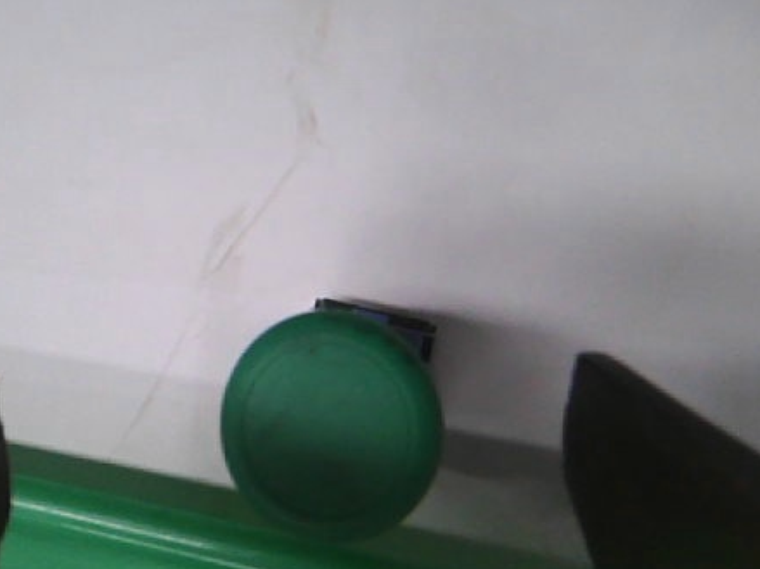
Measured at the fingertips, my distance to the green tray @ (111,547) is 106 mm.
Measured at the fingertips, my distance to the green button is 34 mm.
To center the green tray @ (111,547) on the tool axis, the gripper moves 42 mm left and 76 mm down.
